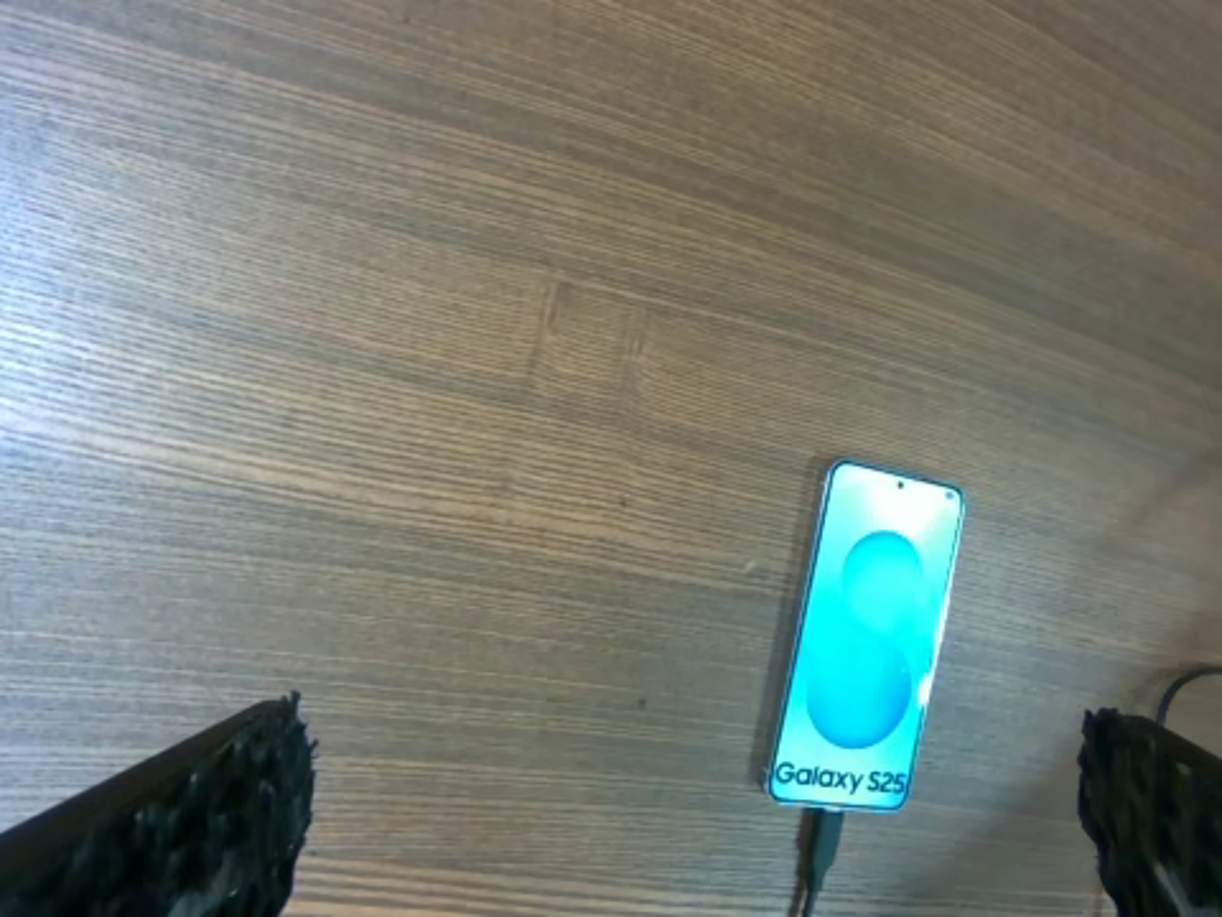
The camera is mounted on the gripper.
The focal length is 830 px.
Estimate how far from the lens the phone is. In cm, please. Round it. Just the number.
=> 36
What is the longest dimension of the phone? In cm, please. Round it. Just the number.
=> 15
